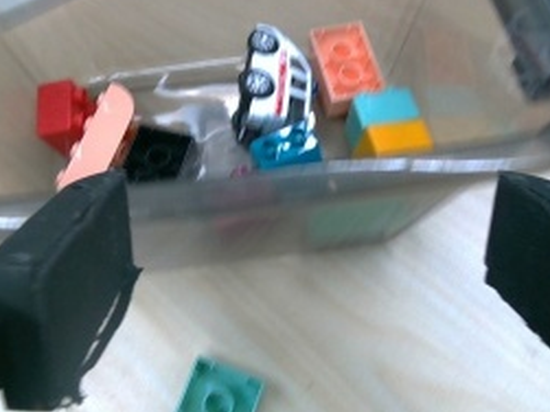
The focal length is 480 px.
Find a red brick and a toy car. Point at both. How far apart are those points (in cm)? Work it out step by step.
Red brick: pixel (64, 110), depth: about 25.1 cm
Toy car: pixel (275, 84), depth: about 24.4 cm
Difference in the image plane: about 11.2 cm
Depth difference = 25.1 - 24.4 = 0.7 cm
Straight-line distance = sqrt(difference in the image plane^2 + depth difference^2) = sqrt(11.2^2 + 0.7^2) = 11.2 cm
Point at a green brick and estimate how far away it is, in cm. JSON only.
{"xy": [215, 397], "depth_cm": 21.4}
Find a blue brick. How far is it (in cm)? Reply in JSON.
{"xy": [285, 150], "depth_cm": 23.8}
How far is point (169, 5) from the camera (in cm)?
32.6
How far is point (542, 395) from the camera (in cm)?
22.2
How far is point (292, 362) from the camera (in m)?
0.228
